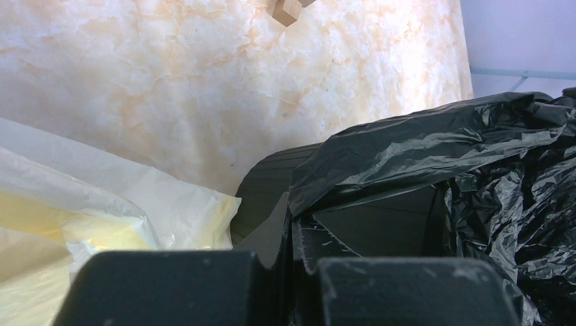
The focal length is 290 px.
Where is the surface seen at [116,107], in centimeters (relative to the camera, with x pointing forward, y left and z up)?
(28.3, 17.1, 5.4)

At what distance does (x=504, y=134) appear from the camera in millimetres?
124

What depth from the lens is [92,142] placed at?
0.888 feet

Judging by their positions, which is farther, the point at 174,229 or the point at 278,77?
the point at 278,77

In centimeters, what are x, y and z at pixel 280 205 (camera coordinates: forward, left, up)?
(12.7, 0.5, -1.8)

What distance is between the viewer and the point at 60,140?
217 millimetres

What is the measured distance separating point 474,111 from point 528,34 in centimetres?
72.1

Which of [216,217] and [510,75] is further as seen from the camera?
[510,75]

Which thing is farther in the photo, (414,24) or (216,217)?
(414,24)

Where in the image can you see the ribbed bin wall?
(268,179)

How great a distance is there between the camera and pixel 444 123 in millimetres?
121

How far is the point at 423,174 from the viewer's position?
116 millimetres

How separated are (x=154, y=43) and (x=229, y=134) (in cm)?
12.3

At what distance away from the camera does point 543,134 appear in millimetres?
120

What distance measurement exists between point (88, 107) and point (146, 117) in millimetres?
49

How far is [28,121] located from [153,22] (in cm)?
14.8

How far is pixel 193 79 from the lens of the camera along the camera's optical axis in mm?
325

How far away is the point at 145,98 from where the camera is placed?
0.976 ft
